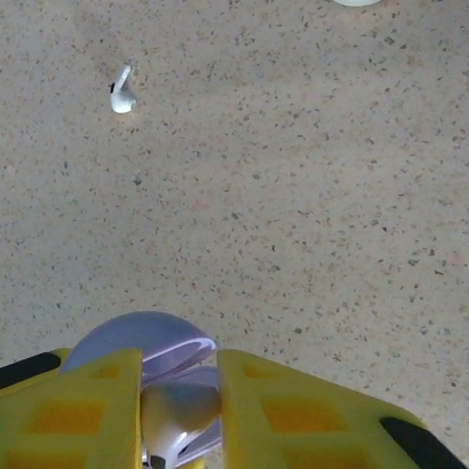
[request] If the robot picked up the tiny white earbud at (122, 98), which way would it have to carry it in the image to reach the whitish earbud at (176, 410), down or up?
[reply] down
[request] What lateral direction should the gripper take to retreat from the tiny white earbud at (122, 98)?
[reply] right
[request] With respect to the camera, is the tiny white earbud at (122, 98) moved farther or closer when it's brought to the whitish earbud at (176, 410)?
[reply] closer
